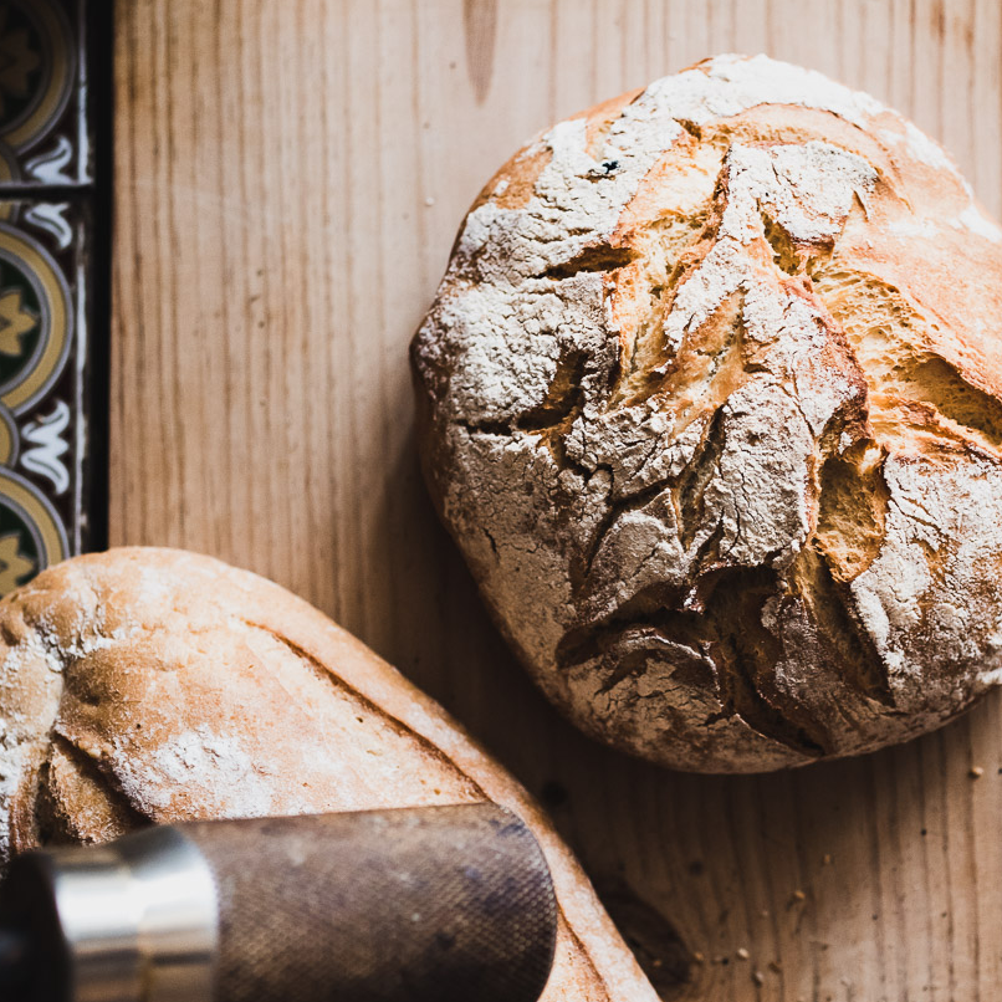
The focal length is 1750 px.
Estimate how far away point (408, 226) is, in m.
0.555
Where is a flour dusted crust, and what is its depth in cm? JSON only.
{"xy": [753, 420], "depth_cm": 46.0}
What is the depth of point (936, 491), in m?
0.467
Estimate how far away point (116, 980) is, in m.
0.373
